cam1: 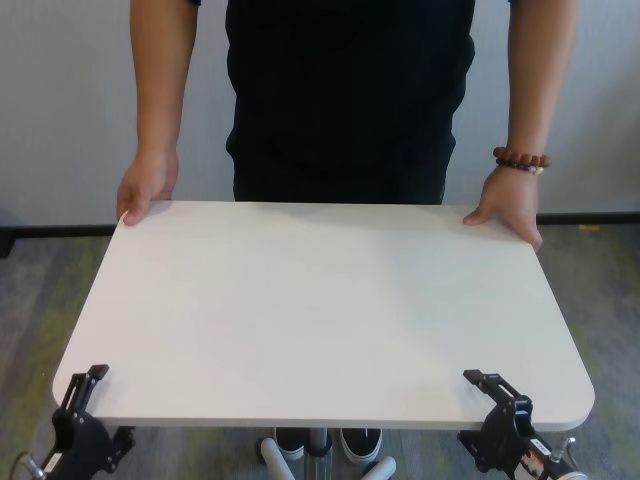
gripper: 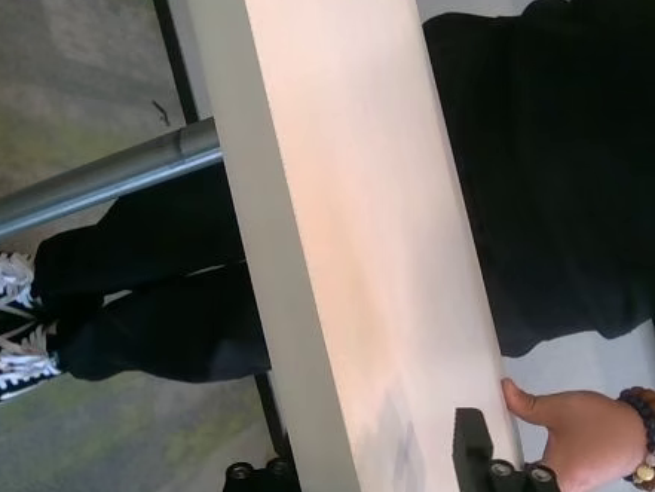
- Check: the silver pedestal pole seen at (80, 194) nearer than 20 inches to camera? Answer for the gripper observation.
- yes
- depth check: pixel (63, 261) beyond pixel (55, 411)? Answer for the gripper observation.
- no
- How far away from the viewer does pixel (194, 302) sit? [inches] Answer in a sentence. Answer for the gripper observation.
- I'd estimate 30.6 inches.
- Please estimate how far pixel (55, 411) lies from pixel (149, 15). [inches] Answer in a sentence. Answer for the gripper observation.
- I get 41.3 inches.
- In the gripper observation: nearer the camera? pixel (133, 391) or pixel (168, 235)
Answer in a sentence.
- Pixel (168, 235) is closer to the camera.
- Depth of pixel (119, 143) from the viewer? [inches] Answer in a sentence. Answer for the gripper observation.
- Its depth is about 52.4 inches.
